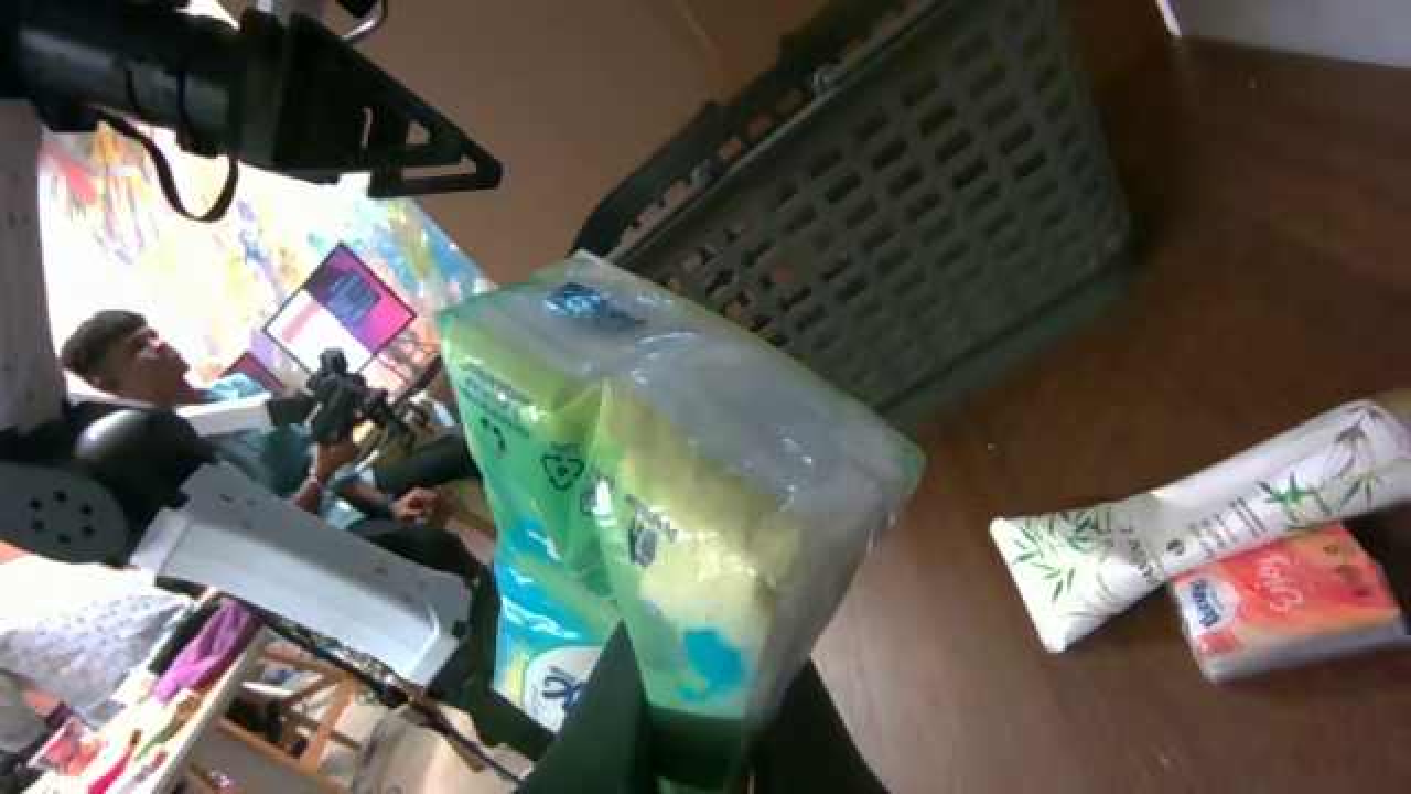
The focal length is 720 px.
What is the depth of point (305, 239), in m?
2.56
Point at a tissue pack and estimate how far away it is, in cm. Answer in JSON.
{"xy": [662, 508], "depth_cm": 6.8}
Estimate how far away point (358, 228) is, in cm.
254.0
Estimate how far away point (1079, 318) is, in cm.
56.1
